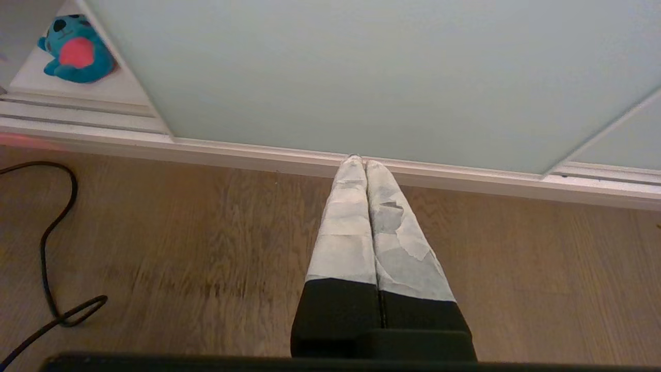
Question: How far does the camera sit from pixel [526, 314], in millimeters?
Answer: 710

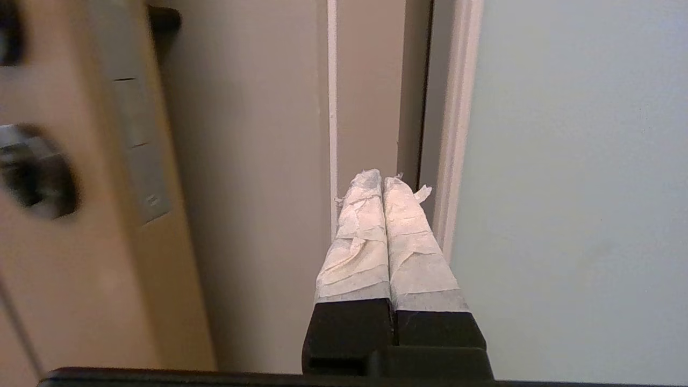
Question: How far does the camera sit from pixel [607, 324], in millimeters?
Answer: 289

